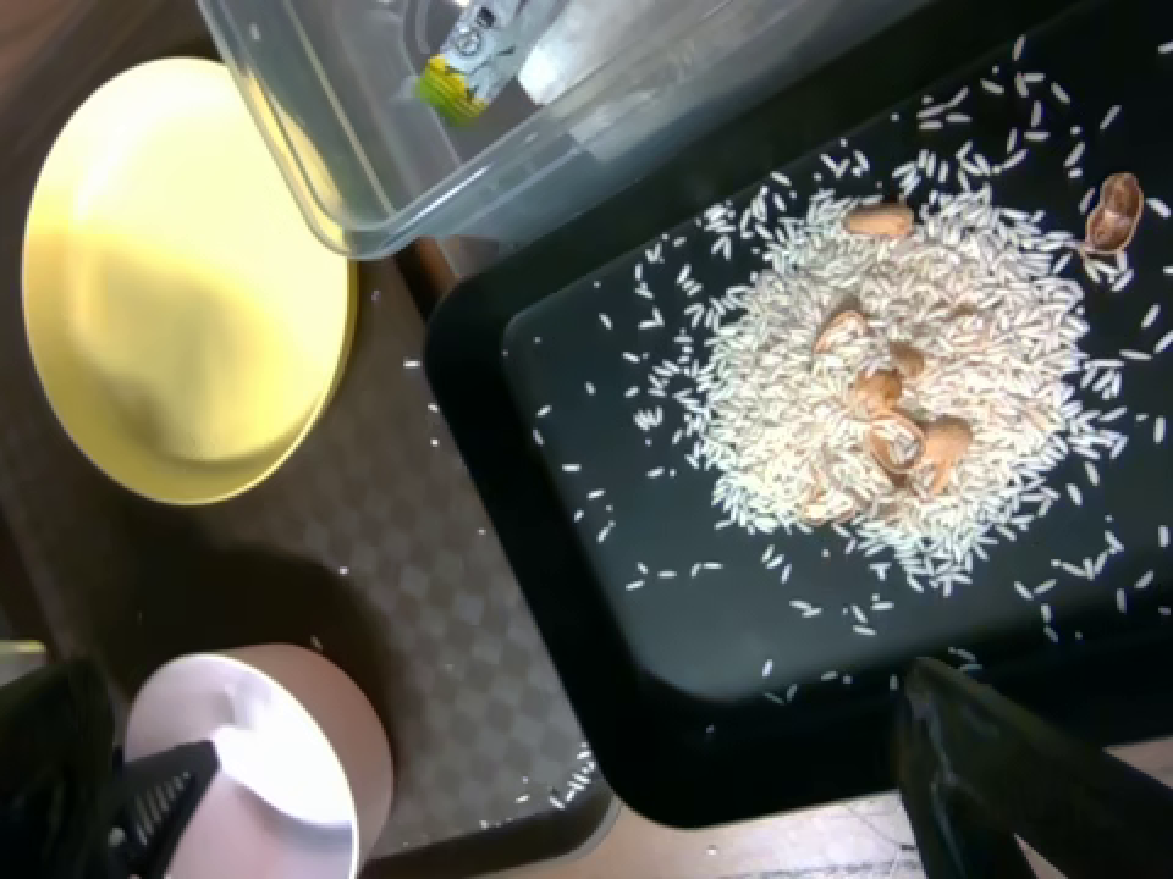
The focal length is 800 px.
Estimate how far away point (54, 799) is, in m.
0.09
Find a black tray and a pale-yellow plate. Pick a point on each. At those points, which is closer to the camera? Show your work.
Black tray: pixel (719, 755), depth ≈ 26.9 cm
Pale-yellow plate: pixel (186, 289), depth ≈ 35.1 cm
Depths: 26.9 < 35.1
Closer to the camera: black tray
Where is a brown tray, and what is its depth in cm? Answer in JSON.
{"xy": [348, 557], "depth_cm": 33.2}
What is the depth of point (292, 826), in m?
0.35
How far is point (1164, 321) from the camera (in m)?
0.21
